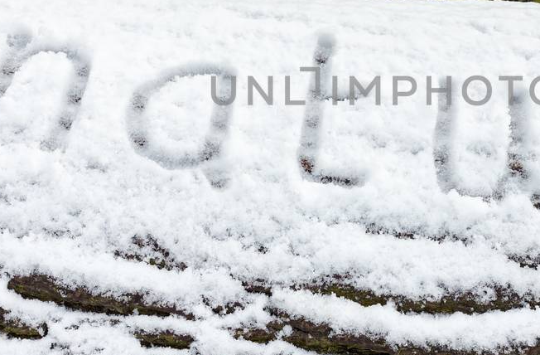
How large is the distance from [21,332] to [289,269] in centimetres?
49

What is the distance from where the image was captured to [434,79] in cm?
160

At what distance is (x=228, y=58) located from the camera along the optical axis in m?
1.69

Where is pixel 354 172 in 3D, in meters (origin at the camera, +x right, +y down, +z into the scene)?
(0.17, -0.01, 1.49)

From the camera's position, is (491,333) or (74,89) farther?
(74,89)

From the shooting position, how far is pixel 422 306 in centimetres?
138

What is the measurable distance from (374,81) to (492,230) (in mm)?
423

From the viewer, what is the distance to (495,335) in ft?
4.41

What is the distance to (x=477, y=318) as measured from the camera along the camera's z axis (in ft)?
4.48

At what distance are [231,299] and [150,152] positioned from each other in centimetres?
35

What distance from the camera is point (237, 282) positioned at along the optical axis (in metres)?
1.44

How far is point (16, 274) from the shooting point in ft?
4.90

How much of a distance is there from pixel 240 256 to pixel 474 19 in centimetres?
81

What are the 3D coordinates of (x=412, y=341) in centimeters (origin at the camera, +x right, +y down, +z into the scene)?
(26, 29, 137)

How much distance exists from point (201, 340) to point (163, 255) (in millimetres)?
170

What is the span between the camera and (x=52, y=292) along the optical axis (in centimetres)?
148

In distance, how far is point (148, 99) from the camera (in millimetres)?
1645

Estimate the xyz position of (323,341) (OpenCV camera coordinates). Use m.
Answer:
(0.10, 0.29, 1.40)

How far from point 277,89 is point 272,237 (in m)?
0.35
